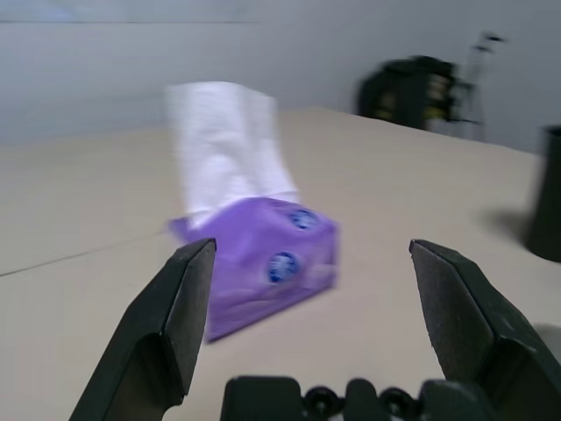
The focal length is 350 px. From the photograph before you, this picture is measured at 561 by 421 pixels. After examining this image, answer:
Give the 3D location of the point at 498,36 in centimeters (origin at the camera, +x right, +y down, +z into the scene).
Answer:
(123.3, -100.3, 191.7)

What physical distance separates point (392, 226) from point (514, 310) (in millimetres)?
329

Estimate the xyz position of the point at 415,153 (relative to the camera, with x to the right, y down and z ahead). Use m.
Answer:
(0.260, -0.115, 0.661)

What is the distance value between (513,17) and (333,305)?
2.28 m

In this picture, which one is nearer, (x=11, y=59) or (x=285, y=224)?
(x=285, y=224)

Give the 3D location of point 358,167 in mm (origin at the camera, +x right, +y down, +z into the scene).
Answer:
(133, -78, 591)

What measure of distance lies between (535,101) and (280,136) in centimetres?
180.6

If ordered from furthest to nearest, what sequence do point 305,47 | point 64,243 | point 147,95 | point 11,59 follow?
point 305,47 > point 147,95 > point 11,59 > point 64,243

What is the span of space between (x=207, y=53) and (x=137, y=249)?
1.16m

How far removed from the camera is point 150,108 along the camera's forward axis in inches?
49.80

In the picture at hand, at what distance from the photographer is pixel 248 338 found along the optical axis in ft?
0.81

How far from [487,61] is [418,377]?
233.4 cm

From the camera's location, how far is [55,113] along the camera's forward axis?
3.641 feet

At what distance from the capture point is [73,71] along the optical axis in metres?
1.09

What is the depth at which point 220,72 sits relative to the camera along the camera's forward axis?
4.462ft

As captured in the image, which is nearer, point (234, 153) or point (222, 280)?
point (222, 280)

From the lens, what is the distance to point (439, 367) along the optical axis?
224 millimetres

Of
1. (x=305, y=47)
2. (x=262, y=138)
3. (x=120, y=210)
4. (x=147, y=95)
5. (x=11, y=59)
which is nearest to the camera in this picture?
(x=262, y=138)

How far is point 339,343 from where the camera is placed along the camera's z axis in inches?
9.54

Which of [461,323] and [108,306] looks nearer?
[461,323]

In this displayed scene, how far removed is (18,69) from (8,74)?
0.107 ft

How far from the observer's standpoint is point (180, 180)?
0.55 m

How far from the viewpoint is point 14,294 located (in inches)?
11.64
